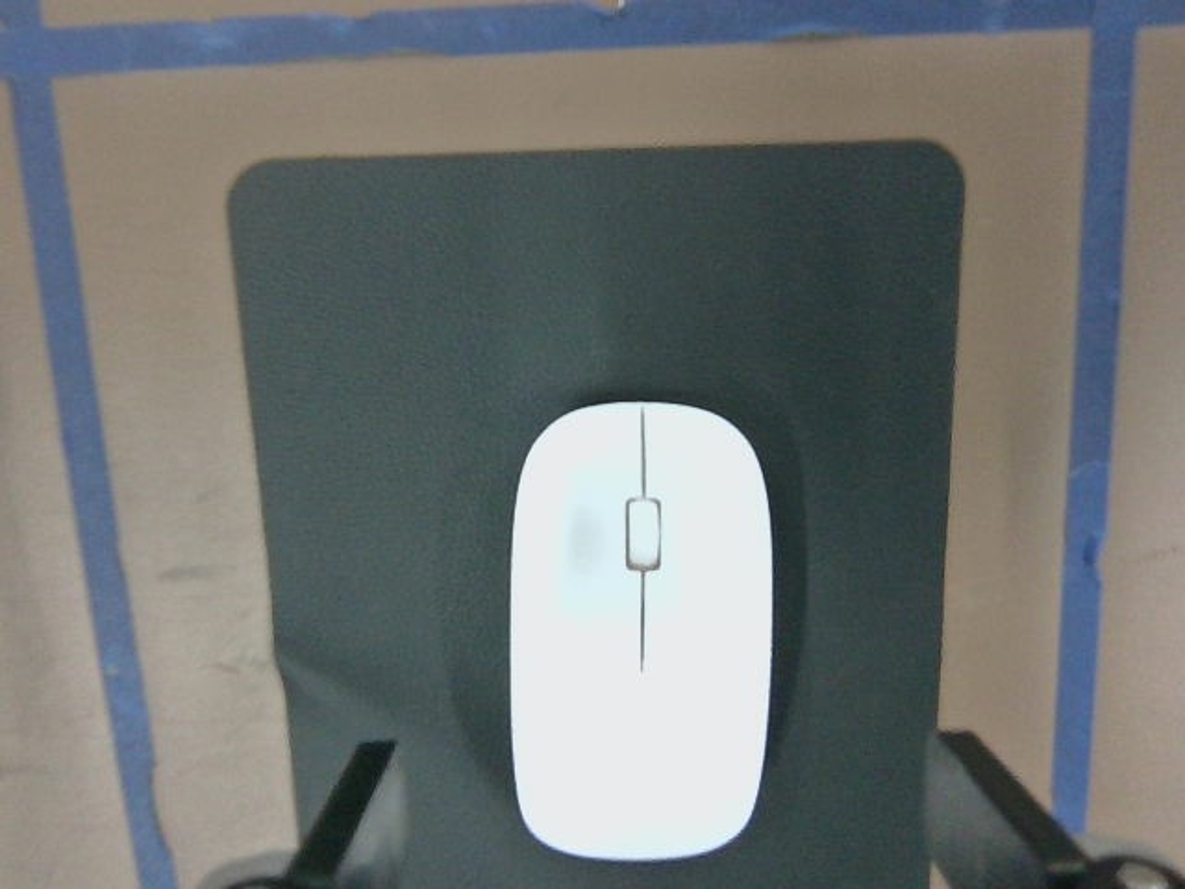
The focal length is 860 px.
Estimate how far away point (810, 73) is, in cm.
18.7
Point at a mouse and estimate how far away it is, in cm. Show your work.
Location: (639, 538)
Opposite edges: (510, 631), (771, 631)
Size in the image = 771 − 510 = 261 px
Physical size ≈ 5.7 cm
Depth = focal length × physical size ÷ size in the image = 860 × 5.7 ÷ 261 = 18.8 cm
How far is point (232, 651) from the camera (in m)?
0.213
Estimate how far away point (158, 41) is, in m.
0.186
